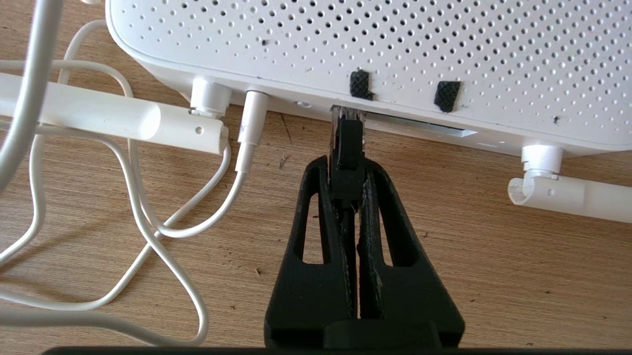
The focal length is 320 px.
Given the point at (x=226, y=287) and the router at (x=395, y=44), return the one farther from the camera. Answer in a sentence.
Of the point at (x=226, y=287) and the router at (x=395, y=44), the one with the larger depth is the point at (x=226, y=287).
